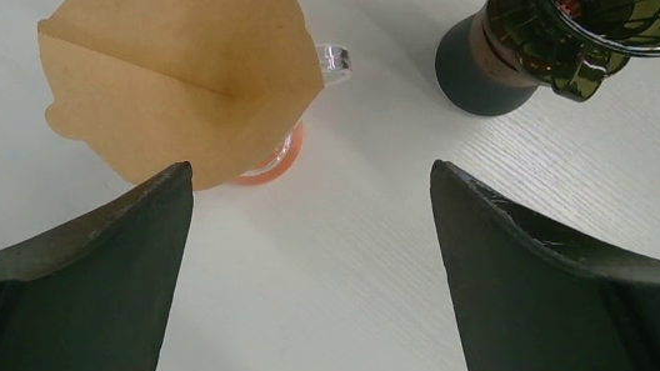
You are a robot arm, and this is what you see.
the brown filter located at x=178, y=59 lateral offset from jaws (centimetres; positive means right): -6.5
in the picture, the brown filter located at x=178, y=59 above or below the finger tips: above
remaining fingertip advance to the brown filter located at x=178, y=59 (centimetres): 8.9
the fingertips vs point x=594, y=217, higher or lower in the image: higher
